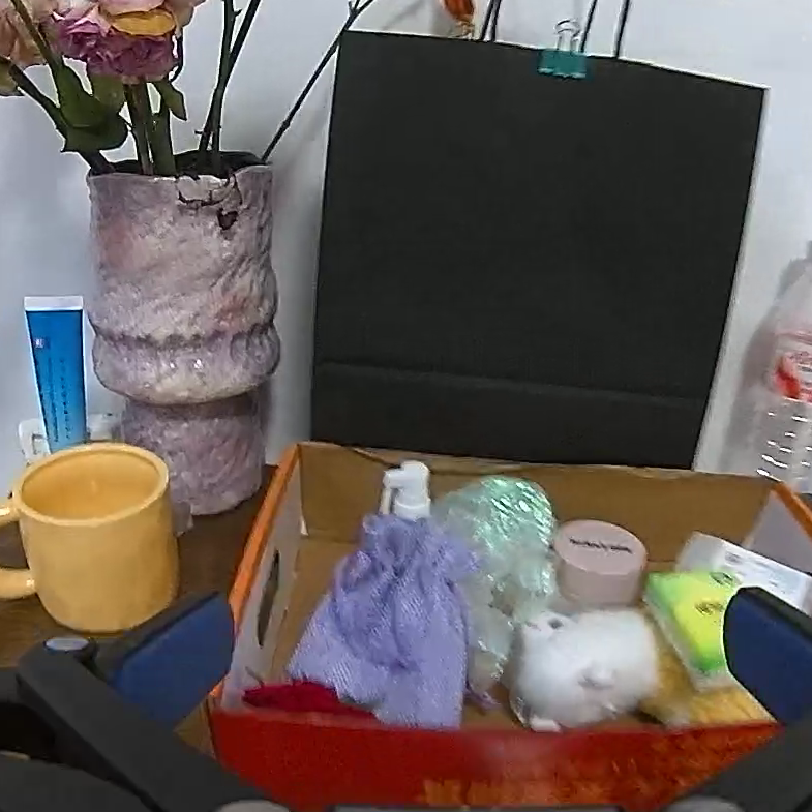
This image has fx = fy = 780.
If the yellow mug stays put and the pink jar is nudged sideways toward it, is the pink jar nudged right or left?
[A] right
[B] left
[B]
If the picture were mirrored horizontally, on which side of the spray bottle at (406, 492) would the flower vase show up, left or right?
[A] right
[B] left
[A]
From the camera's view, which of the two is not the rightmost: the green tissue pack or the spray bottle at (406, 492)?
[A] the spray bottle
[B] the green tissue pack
[A]
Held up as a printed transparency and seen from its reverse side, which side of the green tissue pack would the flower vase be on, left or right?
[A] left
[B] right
[B]
